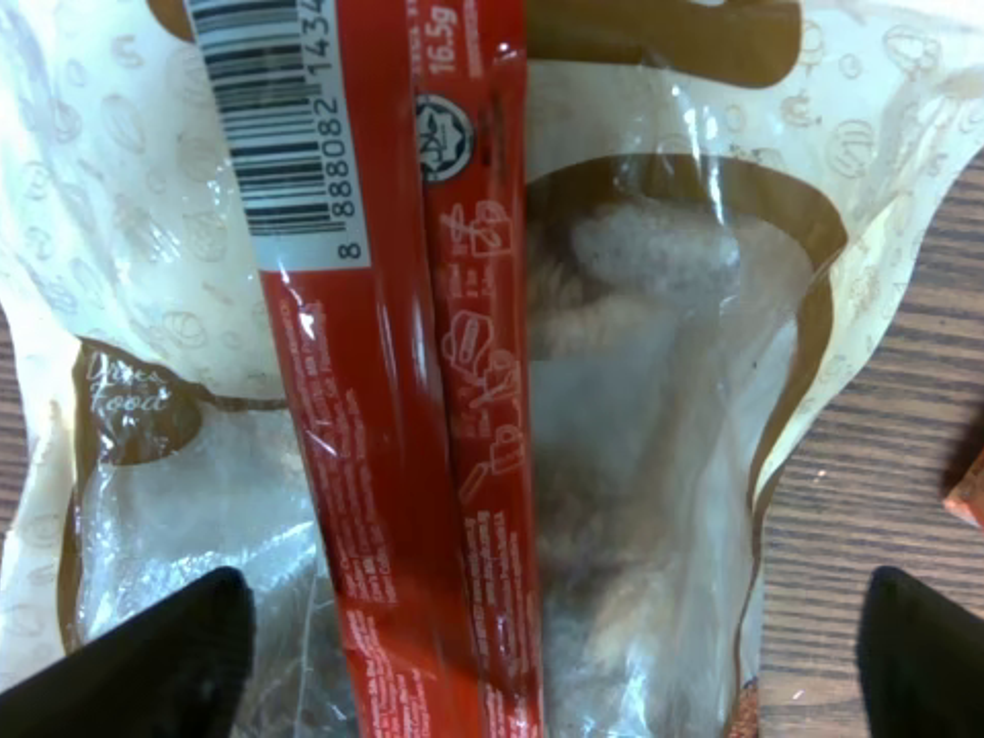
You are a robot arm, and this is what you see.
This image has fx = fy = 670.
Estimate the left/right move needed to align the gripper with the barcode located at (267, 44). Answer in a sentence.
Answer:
The left-right offset of the barcode located at (267, 44) with respect to the end effector is 2.3 centimeters left.
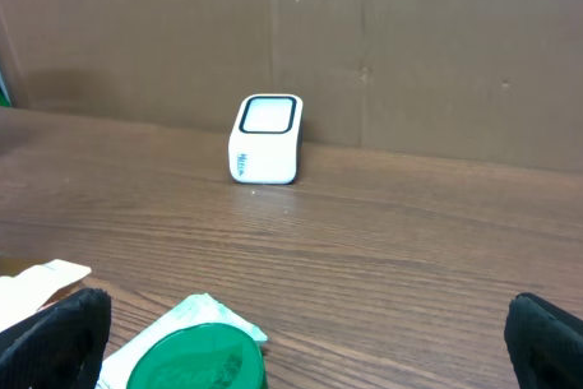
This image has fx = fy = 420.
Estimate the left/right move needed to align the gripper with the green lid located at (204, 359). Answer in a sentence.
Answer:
The left-right offset of the green lid located at (204, 359) with respect to the end effector is 5.4 centimeters left.
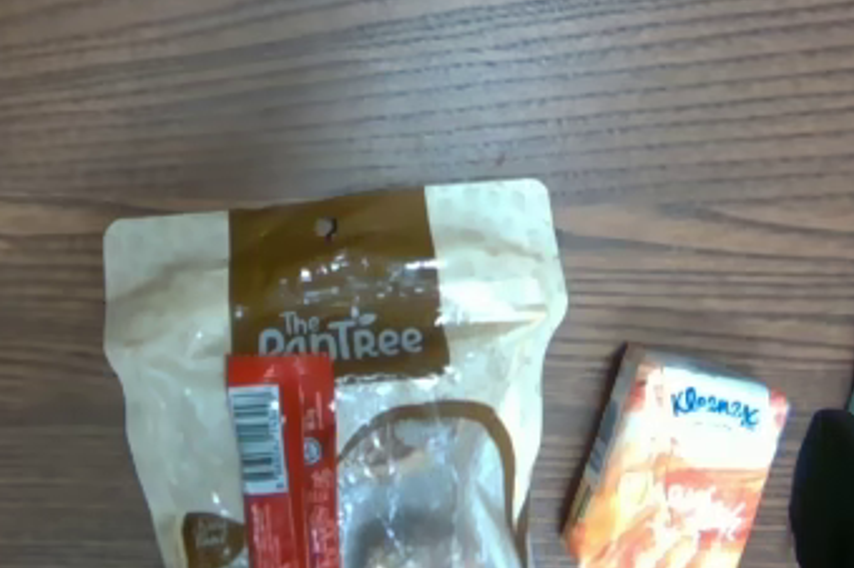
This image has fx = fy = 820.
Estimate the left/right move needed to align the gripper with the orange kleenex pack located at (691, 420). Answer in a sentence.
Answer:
The left-right offset of the orange kleenex pack located at (691, 420) with respect to the end effector is 11.3 centimeters right.
